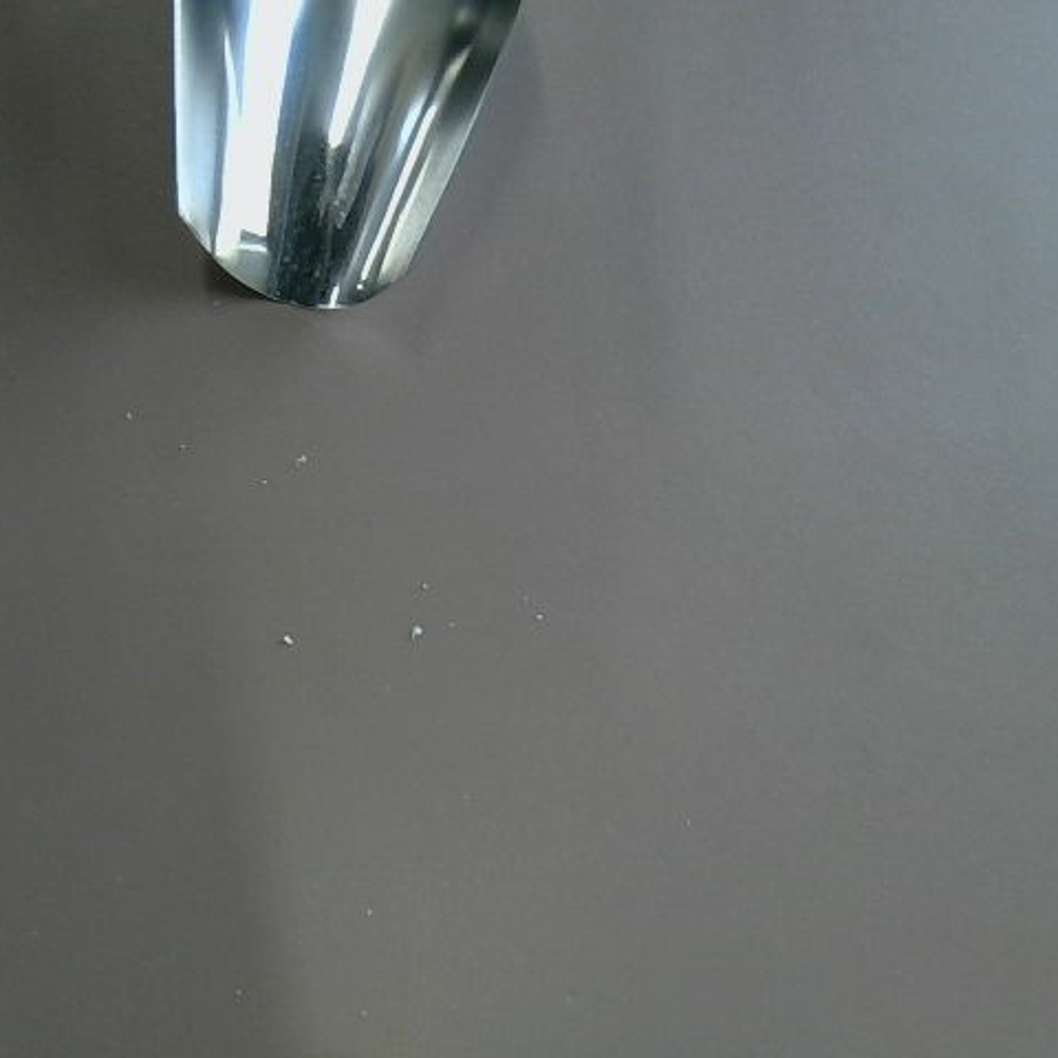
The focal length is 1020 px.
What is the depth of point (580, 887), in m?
0.319
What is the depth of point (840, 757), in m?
0.323
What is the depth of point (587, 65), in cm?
31.8
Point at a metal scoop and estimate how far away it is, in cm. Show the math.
Pixel: (327, 111)
Opposite edges: (179, 154), (457, 154)
Apparent size = 457 - 179 = 278 px
Actual size ≈ 7.9 cm
Distance = focal length · actual size / apparent size = 1020 · 7.9 / 278 = 29.0 cm
